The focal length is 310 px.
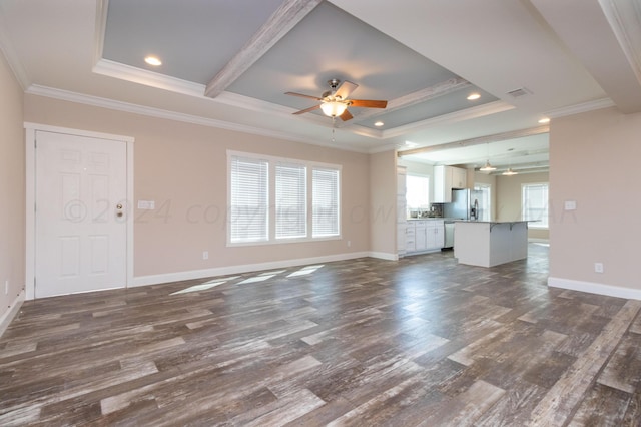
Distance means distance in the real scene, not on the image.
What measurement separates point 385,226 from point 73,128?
5971 millimetres

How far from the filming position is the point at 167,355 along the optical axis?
2.45m

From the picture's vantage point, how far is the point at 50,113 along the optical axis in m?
3.99

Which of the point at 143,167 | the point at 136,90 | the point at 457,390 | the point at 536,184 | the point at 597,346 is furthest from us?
the point at 536,184

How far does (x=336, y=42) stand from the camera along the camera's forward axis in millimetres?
3029

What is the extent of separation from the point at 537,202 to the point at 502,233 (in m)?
6.52

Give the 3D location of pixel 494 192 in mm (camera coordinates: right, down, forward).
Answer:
(6968, -823, 12430)

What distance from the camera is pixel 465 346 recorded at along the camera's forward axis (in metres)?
2.61

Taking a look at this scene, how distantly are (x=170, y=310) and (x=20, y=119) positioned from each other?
2879mm

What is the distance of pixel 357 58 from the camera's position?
3.34 m

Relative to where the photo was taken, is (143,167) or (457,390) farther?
(143,167)

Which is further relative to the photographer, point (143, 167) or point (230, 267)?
point (230, 267)

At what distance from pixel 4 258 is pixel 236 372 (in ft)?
8.81

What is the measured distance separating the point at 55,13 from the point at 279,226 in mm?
4311

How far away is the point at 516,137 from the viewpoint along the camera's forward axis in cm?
575

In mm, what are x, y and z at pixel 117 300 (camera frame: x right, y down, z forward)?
(-2552, 1090, 3900)

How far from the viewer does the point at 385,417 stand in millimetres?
1711

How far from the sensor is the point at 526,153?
8.20m

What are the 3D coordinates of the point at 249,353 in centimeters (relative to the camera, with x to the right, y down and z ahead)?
(-57, 112, 249)

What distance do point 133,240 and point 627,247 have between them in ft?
22.4

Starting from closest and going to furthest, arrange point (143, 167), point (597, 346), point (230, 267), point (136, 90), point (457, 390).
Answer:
point (457, 390) → point (597, 346) → point (136, 90) → point (143, 167) → point (230, 267)

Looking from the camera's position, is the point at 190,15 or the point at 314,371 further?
the point at 190,15

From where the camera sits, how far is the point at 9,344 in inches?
103
